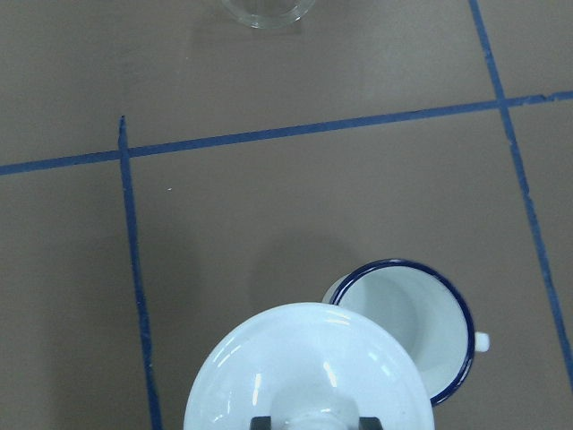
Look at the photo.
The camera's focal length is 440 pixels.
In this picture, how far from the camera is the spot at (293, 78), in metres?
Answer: 0.405 metres.
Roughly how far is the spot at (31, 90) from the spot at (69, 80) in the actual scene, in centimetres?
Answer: 3.7 centimetres.
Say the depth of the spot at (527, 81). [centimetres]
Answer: 41.9 centimetres.
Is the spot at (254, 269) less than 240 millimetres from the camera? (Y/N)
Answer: N.
